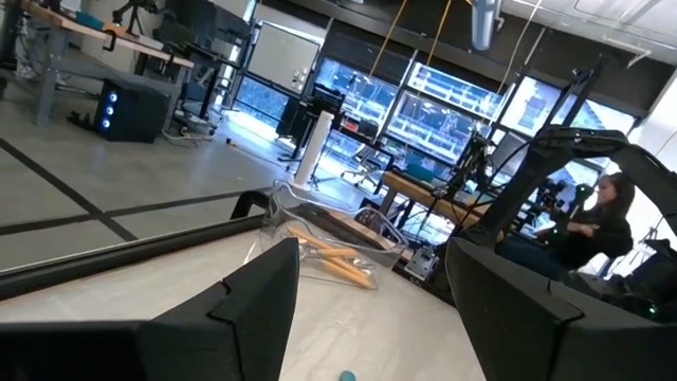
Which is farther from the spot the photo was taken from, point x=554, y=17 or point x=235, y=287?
point x=554, y=17
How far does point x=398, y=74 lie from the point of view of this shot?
14.6 feet
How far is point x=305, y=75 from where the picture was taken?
15.3 feet
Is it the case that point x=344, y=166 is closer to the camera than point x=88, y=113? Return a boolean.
false
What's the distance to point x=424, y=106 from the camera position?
14.3 feet
